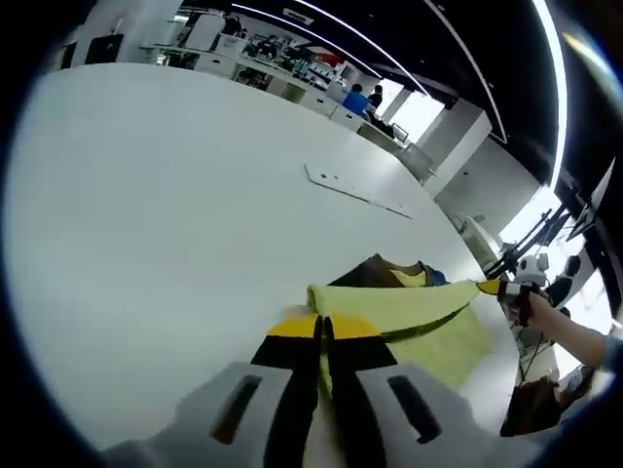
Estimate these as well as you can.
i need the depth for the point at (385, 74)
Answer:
499.1 centimeters
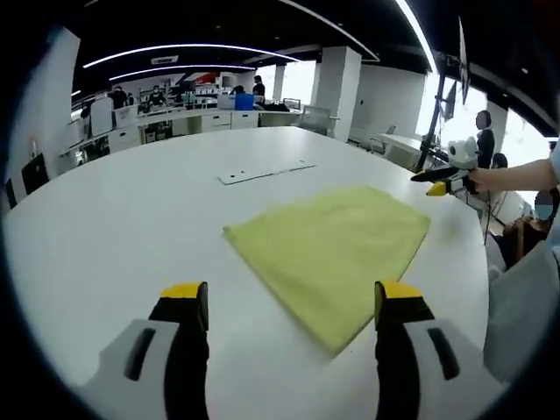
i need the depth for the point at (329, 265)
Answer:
22.4 centimeters
